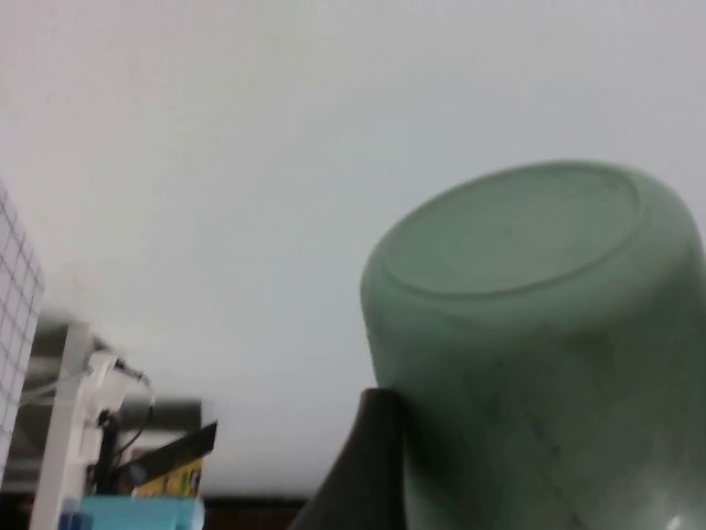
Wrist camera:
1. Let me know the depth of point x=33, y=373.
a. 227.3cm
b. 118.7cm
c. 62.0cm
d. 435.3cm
b. 118.7cm
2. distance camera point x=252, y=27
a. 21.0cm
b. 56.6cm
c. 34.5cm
b. 56.6cm
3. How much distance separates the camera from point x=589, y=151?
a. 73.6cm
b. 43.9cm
a. 73.6cm
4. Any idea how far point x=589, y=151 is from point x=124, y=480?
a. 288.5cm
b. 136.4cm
b. 136.4cm
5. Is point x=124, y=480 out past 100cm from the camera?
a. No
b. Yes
b. Yes
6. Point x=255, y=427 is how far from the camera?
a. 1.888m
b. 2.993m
a. 1.888m
